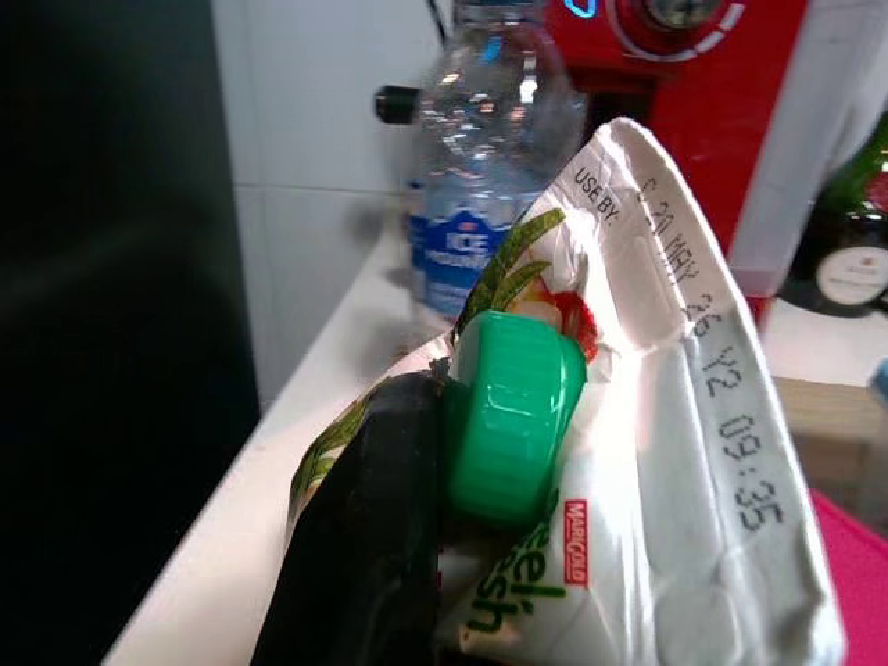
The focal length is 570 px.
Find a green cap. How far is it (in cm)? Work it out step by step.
Position in the image: (519, 373)
Opposite edges: (472, 514), (535, 320)
Apparent size = sqrt((535 - 472)^2 + (514 - 320)^2) = 204 px
Physical size: about 2.6 cm
Depth = focal length * physical size / apparent size = 570 * 2.6 / 204 = 7.3 cm
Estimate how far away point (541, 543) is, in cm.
6.2
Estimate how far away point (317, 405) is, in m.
0.320
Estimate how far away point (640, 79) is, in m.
0.306
